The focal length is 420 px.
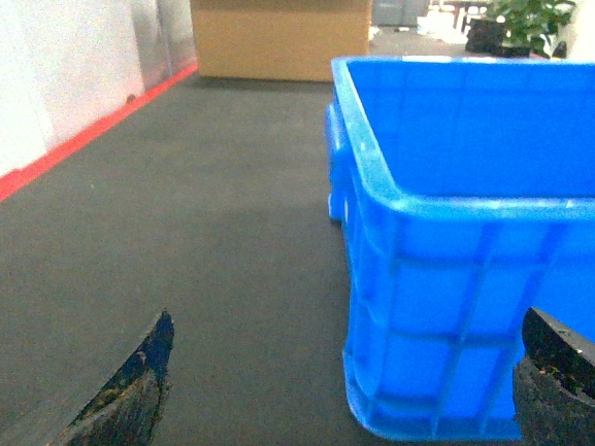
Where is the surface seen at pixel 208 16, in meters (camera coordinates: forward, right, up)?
(1.097, -0.228, 0.533)

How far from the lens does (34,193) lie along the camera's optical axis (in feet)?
1.843

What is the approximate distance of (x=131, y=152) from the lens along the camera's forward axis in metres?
0.689

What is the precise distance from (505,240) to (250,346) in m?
0.215

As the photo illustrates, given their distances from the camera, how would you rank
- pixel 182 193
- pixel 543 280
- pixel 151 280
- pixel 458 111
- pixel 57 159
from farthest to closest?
pixel 57 159 → pixel 182 193 → pixel 458 111 → pixel 151 280 → pixel 543 280

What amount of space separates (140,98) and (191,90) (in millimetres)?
126

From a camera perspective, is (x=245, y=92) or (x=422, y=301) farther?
(x=245, y=92)

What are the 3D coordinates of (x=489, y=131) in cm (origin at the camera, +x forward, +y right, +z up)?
(47.2, 22.0, 10.5)

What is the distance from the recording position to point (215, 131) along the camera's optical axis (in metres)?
0.784

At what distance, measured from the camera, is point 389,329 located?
0.701ft

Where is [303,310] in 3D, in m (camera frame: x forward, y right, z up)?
(0.357, 0.005, -0.075)

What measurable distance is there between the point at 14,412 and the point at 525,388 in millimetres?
317

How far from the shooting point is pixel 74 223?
1.614 feet

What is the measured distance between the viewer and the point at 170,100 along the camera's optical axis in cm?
96.7

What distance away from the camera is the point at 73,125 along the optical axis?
78.4cm

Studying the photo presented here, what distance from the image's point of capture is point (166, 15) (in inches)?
47.32

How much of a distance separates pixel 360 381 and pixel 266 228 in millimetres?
247

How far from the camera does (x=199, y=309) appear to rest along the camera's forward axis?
0.361 meters

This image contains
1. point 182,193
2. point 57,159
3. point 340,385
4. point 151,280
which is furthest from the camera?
point 57,159

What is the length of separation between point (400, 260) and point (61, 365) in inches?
10.74

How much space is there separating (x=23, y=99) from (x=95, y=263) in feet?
1.280

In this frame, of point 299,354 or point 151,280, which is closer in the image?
point 299,354
